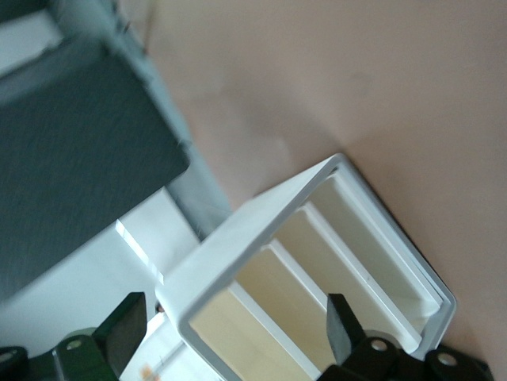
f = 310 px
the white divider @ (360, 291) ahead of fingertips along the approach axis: 251 millimeters
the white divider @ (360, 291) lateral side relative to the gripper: right
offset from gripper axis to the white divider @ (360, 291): right by 154 millimeters, down by 95 millimeters
